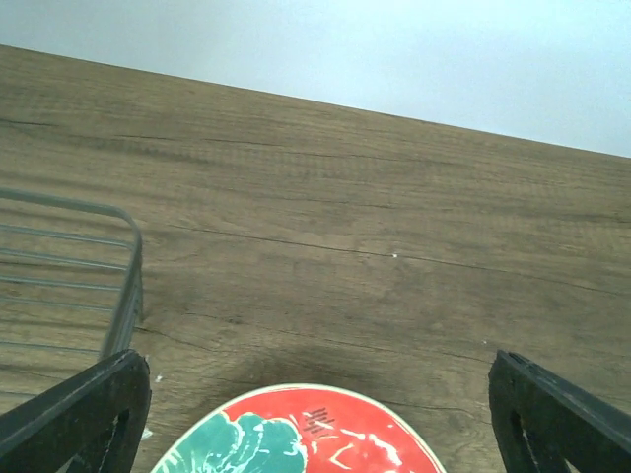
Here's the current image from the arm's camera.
My fingers vs the dish rack at (x=71, y=276): how far apart, left to right?
1) right by 195mm 2) left by 195mm
2)
